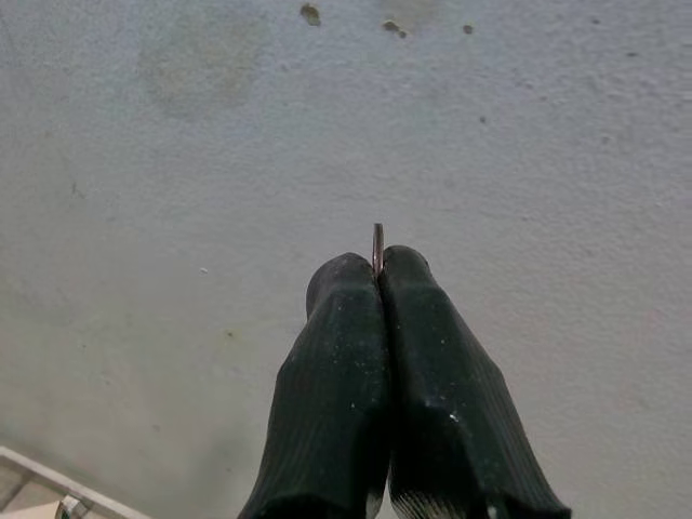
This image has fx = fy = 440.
depth of the surface at x=425, y=300
[inches]
Answer: approx. 2.9 inches
Is the surface at x=441, y=333 less than 4 inches out from the lens? Return a boolean.
Answer: true
How far is the surface at x=167, y=406 from where the picture was taken? [inches]
Answer: approx. 17.0 inches
distance from camera to the surface at x=48, y=152? [inches]
Answer: approx. 11.0 inches
How far is the surface at x=256, y=138 from me, looking through this camera? [inches]
Answer: approx. 8.5 inches
